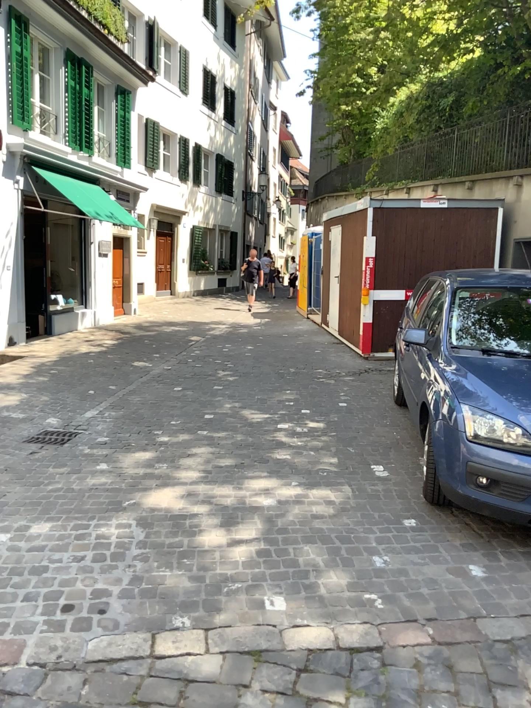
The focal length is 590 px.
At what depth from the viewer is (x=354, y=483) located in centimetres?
405

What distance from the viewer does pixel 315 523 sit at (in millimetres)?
3434

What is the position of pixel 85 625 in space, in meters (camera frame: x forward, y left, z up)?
(2.46, 0.76, -1.14)

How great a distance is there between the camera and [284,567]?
9.68 ft

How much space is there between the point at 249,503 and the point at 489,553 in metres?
1.42

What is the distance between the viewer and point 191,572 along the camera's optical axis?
2.88 m

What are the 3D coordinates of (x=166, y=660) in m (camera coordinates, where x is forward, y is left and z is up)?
(2.26, 0.39, -1.19)

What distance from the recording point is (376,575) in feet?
9.53

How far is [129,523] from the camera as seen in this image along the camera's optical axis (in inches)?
134

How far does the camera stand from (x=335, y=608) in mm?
2633

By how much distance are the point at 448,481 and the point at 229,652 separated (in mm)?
1580

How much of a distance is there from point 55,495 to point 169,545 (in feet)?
3.47

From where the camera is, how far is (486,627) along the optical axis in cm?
253

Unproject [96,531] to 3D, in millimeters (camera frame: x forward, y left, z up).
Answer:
(3291, 950, -1002)

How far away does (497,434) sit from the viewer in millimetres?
3250
